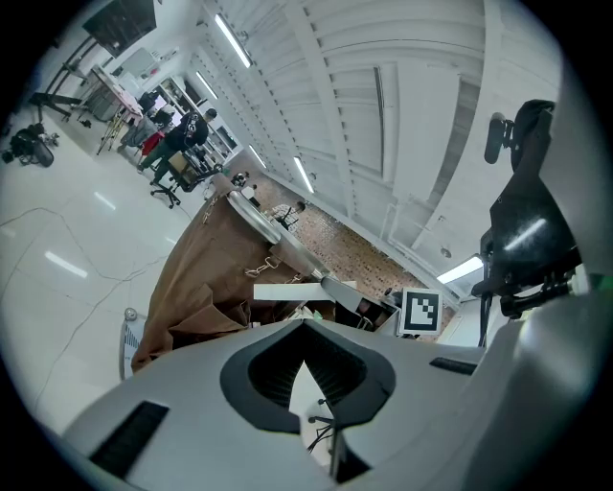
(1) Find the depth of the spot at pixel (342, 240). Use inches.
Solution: 143.6 inches.
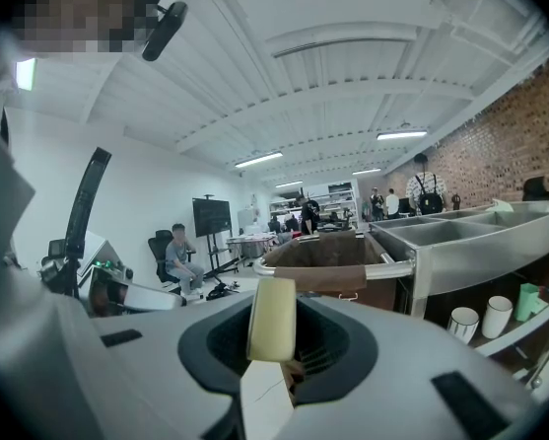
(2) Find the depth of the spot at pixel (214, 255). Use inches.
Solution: 128.0 inches.
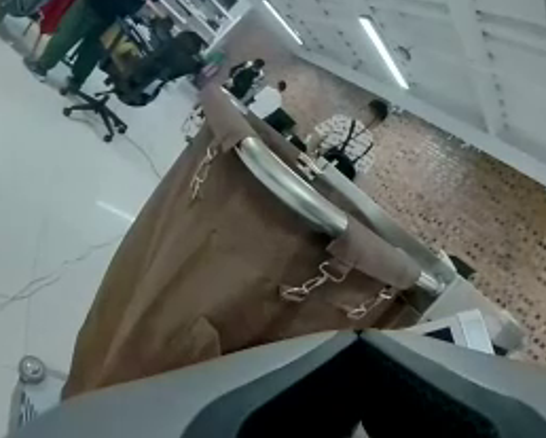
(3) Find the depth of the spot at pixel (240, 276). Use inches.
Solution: 12.3 inches.
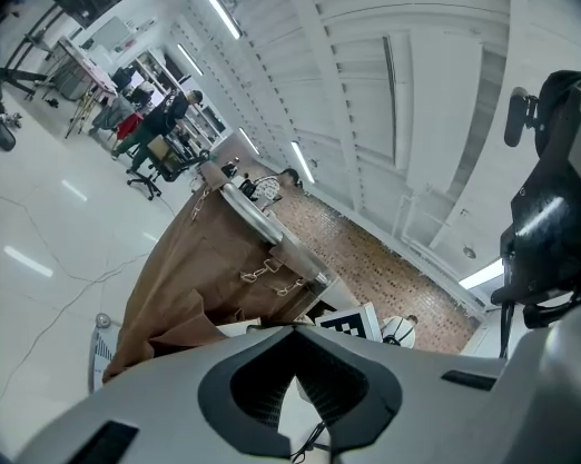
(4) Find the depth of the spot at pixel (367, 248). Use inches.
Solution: 132.3 inches.
